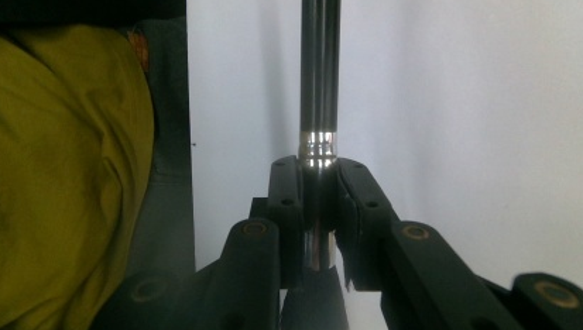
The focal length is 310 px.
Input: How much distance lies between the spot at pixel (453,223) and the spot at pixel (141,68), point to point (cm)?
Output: 29.2
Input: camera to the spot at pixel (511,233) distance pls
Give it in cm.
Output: 17.0
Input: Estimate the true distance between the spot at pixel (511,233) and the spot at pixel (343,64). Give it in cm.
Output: 13.4
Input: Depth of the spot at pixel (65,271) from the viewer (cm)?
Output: 23.2
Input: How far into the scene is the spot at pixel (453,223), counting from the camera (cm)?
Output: 17.3
